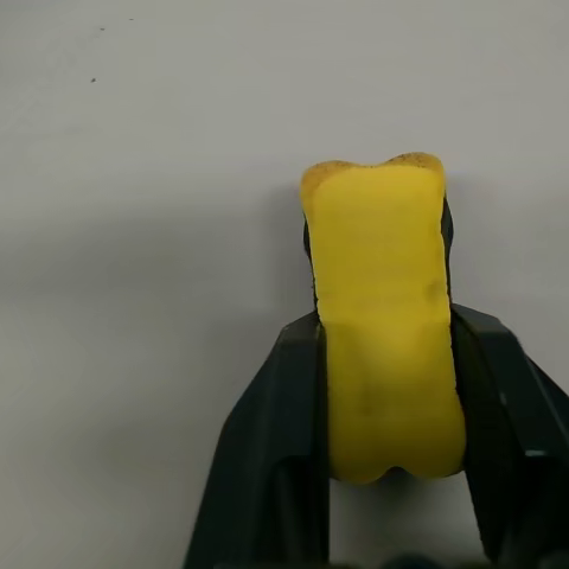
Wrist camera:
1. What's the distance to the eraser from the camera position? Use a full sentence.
The depth at the eraser is 0.084 metres.
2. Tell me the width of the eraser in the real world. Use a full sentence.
The span of the eraser from edge to edge is 0.023 metres.
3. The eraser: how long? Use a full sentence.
Tip to tip, the eraser measures about 0.057 metres.
